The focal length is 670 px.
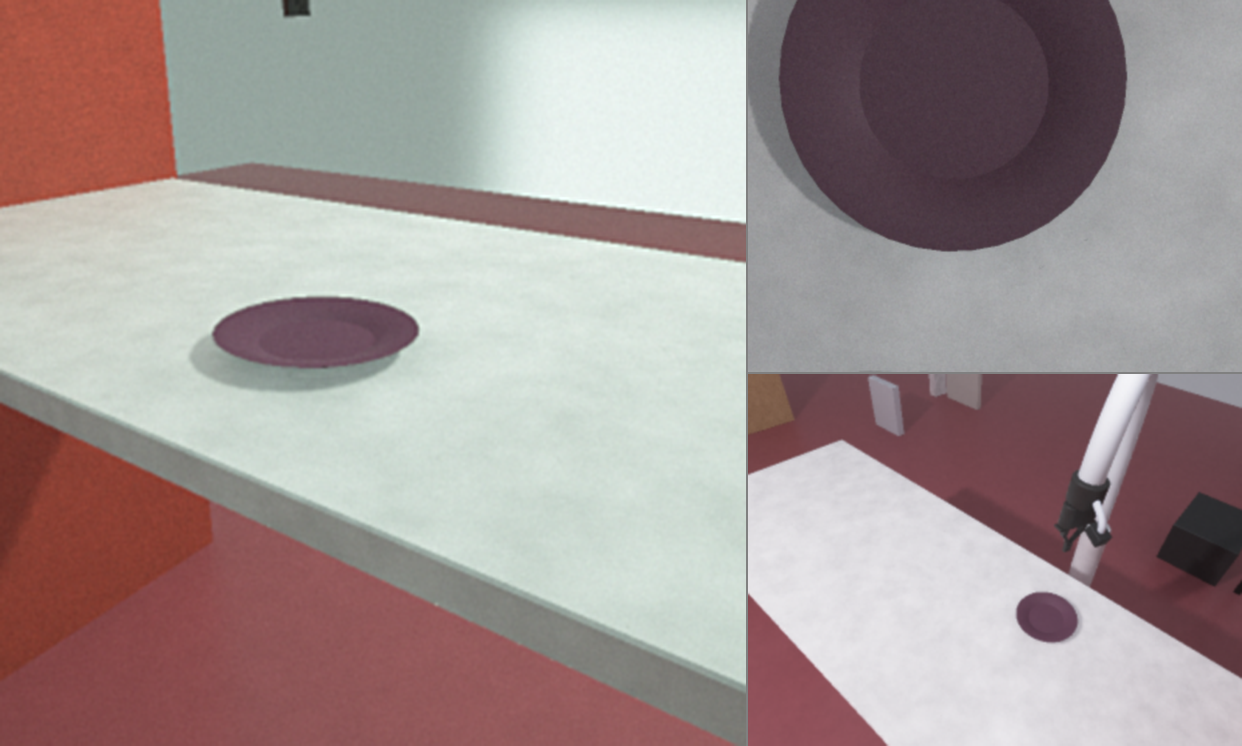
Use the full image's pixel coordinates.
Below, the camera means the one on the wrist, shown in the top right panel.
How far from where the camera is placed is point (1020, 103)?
33.1 cm

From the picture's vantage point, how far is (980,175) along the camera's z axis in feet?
1.116

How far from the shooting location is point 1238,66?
0.338 meters

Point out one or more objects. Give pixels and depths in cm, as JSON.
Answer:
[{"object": "plate", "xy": [952, 77], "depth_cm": 32.4}]

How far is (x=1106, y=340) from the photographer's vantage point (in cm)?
38.1

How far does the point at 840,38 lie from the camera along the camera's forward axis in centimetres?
30.9

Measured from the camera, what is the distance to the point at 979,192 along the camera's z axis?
33.9 cm
